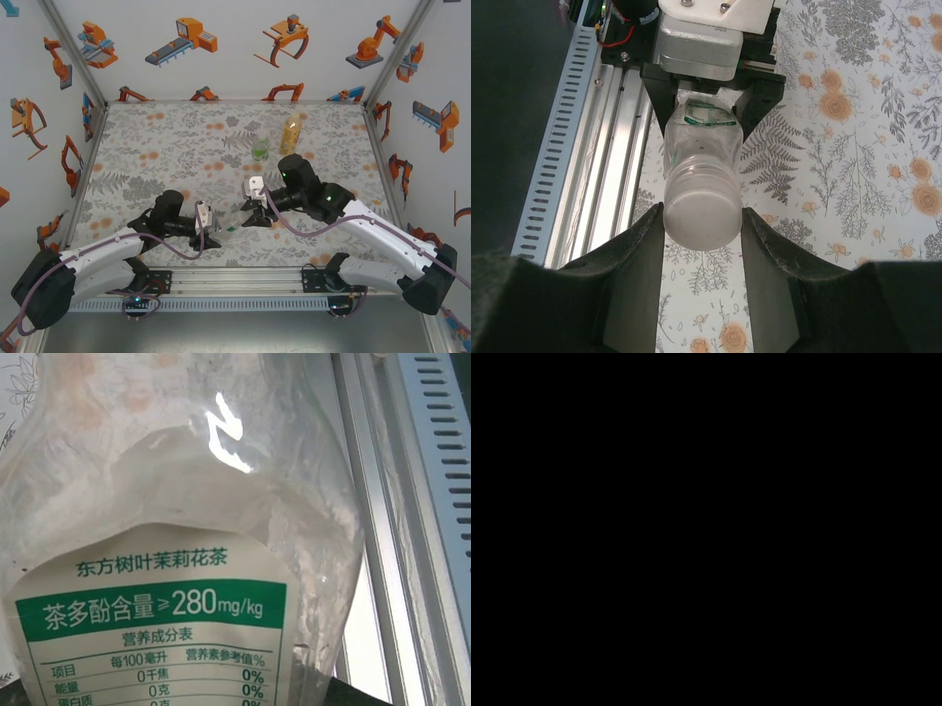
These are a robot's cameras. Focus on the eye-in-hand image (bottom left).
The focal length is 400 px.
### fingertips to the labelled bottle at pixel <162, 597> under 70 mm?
no

